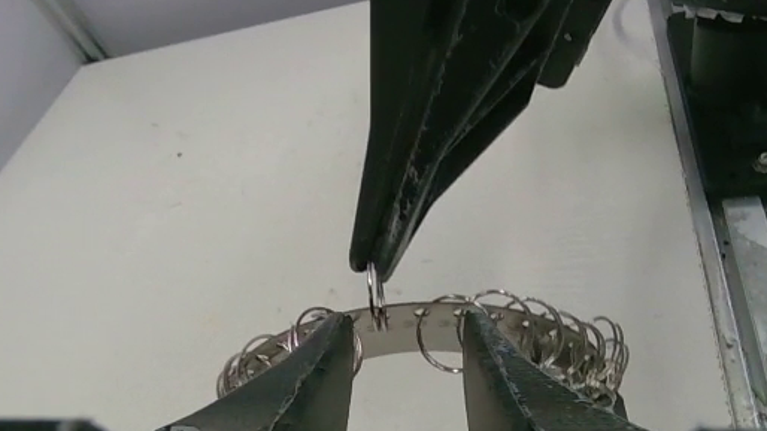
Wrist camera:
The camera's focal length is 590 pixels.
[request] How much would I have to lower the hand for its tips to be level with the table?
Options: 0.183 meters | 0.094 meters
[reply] 0.183 meters
